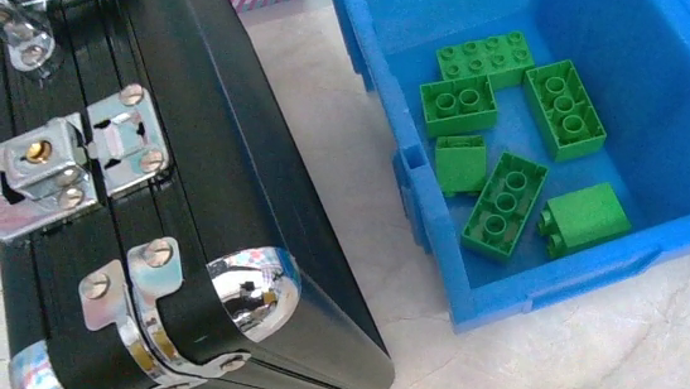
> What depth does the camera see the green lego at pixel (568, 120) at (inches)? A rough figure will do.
13 in
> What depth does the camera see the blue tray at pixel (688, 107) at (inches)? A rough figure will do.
9 in
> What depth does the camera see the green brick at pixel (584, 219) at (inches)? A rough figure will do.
11 in
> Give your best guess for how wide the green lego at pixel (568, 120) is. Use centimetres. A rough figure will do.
4 cm
